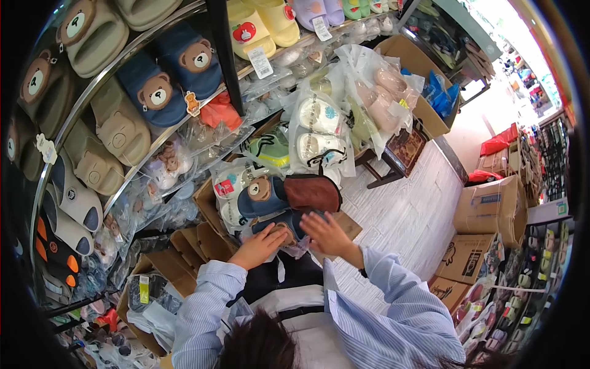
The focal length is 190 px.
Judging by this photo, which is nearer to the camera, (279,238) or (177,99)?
(177,99)

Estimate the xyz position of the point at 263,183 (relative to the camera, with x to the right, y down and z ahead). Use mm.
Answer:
(-85, 30, 525)

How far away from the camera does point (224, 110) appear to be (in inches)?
19.92

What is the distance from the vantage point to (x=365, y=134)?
676mm

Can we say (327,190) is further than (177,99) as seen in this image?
Yes

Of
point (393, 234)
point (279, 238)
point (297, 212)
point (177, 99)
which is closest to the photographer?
point (177, 99)

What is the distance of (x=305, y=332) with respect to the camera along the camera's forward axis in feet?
0.697

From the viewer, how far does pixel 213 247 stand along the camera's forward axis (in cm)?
95.6

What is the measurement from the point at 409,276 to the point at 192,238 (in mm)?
979

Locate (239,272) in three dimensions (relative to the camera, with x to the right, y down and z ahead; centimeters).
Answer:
(-12.5, 22.8, 38.3)

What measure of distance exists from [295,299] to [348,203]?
1097 millimetres

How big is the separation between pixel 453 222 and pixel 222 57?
7.664 feet

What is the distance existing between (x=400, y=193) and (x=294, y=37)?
59.31 inches

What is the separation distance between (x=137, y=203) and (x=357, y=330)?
0.712m

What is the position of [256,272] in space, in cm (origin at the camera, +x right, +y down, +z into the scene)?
(-16.1, 42.8, 72.4)

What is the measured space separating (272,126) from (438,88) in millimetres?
1432

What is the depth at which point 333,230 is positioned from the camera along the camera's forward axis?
1.587 feet

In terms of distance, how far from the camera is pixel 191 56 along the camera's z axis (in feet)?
0.982

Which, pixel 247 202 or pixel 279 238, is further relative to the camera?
pixel 247 202

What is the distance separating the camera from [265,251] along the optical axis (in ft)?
1.498

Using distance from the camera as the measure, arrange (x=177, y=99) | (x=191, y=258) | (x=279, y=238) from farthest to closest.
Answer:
(x=191, y=258), (x=279, y=238), (x=177, y=99)

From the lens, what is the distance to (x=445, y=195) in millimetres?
1533

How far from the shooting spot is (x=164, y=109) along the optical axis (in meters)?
0.344
